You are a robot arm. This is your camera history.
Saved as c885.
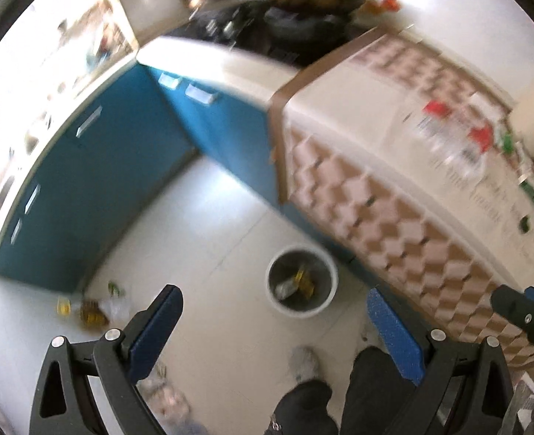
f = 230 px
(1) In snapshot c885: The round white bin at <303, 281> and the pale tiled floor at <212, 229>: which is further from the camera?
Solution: The pale tiled floor.
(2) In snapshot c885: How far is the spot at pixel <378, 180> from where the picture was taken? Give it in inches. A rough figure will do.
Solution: 12 in.
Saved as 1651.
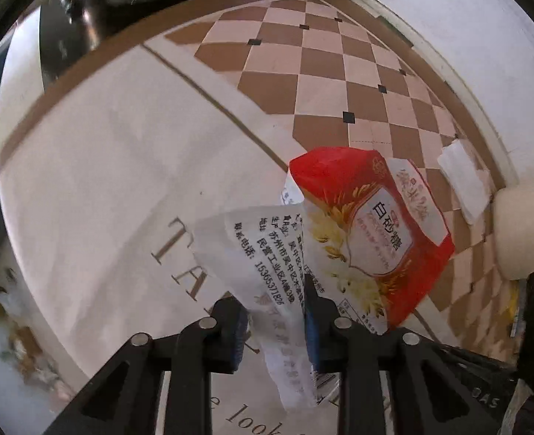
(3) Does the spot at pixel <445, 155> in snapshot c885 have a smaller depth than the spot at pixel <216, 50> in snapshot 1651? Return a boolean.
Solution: False
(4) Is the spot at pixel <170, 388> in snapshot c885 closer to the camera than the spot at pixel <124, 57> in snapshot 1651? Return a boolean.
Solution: False
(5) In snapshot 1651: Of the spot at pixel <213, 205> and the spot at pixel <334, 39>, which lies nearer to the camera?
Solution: The spot at pixel <213, 205>.
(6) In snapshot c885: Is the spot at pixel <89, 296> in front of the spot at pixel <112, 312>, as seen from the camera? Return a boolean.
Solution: False
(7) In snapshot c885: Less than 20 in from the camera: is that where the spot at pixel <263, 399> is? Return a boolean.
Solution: False
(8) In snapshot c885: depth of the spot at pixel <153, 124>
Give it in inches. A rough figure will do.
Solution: 36 in.
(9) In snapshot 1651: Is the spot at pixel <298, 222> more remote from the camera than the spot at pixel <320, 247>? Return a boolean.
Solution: False
